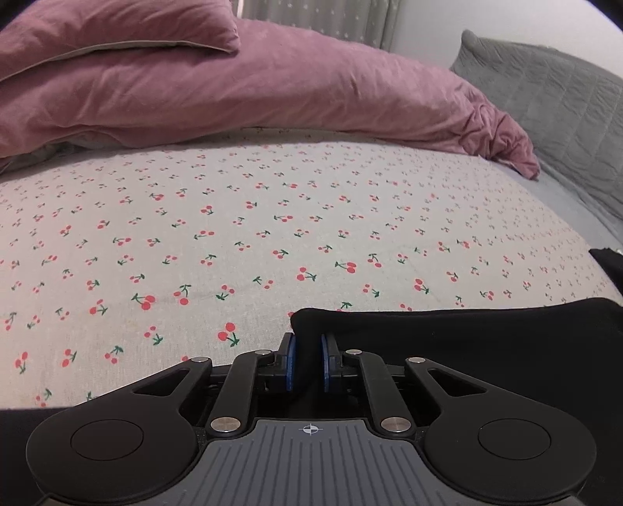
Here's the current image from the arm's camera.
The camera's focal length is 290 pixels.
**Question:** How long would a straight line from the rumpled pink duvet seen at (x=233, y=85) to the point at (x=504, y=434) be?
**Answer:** 493 mm

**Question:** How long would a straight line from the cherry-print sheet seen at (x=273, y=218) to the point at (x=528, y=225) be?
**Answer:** 467 mm

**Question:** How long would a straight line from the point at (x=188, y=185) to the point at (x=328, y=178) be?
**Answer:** 180 mm

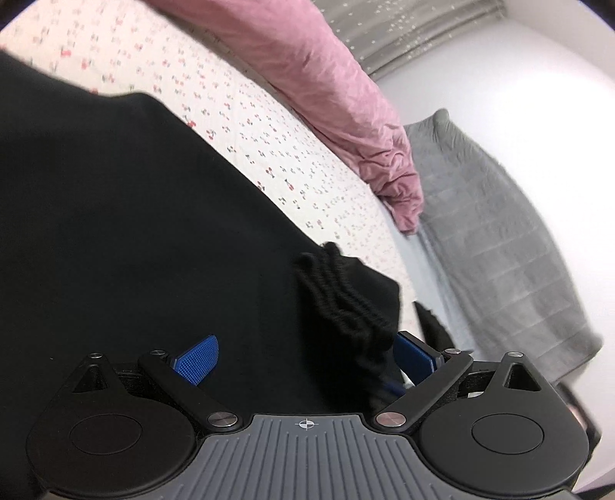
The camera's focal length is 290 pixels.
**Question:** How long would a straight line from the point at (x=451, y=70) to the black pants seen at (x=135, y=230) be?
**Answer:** 2576 mm

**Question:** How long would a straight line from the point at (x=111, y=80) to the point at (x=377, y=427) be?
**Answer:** 303 mm

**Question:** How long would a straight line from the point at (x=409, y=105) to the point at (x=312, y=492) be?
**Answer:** 2417 mm

